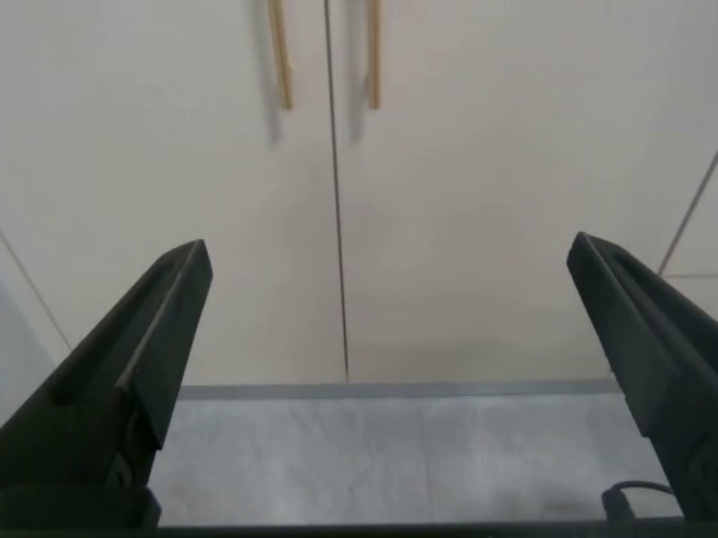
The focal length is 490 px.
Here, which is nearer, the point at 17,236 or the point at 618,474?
the point at 17,236

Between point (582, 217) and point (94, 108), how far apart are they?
0.499m

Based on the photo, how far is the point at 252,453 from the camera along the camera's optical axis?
729 mm

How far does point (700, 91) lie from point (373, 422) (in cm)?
58.8

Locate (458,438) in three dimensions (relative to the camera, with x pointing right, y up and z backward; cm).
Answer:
(15.1, -26.0, -74.4)

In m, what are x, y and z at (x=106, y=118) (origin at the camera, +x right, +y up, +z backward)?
(-0.233, 0.139, -0.448)

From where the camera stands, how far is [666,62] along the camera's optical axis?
1.394 ft

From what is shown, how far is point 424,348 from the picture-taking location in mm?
659

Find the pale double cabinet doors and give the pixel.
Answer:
[507, 178]

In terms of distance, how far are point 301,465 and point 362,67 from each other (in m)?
0.557

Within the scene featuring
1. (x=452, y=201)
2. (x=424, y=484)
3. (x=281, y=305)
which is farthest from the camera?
(x=424, y=484)

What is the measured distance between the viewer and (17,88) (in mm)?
431

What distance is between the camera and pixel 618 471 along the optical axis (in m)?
0.715

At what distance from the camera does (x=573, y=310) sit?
623mm

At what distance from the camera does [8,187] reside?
489 millimetres

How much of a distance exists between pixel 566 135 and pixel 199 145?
13.79 inches

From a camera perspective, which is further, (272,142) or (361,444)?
(361,444)

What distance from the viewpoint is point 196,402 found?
0.787 metres
